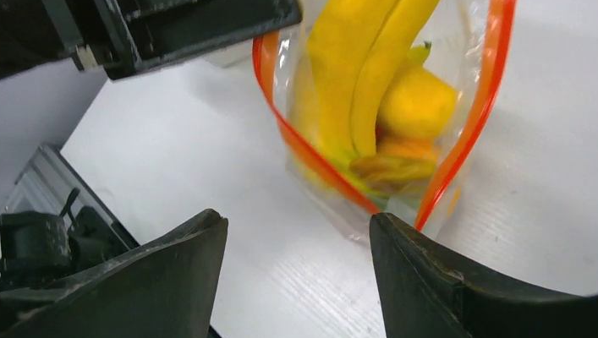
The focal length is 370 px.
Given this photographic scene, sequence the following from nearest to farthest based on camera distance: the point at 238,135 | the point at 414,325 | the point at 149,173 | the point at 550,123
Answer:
the point at 414,325 < the point at 550,123 < the point at 238,135 < the point at 149,173

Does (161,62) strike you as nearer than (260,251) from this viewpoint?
Yes

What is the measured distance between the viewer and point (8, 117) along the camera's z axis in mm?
594

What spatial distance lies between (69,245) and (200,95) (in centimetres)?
26.0

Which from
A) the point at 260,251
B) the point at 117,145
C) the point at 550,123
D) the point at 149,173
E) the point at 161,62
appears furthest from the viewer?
the point at 117,145

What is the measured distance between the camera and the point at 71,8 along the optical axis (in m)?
0.161

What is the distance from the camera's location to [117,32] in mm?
166

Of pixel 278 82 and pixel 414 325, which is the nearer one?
pixel 414 325

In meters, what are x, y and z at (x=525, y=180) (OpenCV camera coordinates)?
(0.210, 0.011, 0.333)

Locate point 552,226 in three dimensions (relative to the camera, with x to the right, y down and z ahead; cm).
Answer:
(22.3, 5.1, 31.6)

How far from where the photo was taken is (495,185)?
34.3cm

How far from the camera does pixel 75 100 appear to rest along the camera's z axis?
0.644m

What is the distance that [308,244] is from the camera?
40.5cm

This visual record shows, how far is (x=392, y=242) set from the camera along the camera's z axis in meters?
0.108

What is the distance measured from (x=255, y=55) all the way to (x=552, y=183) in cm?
29.5

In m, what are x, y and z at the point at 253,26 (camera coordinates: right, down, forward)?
(-0.022, -0.068, 0.175)

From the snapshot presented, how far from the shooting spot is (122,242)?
1.685ft

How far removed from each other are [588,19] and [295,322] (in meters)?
0.421

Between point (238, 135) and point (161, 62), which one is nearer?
point (161, 62)

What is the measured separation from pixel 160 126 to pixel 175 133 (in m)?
0.036

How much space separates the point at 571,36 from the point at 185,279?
0.417m

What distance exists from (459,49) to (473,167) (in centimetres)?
13.2

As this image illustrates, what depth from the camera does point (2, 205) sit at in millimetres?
674
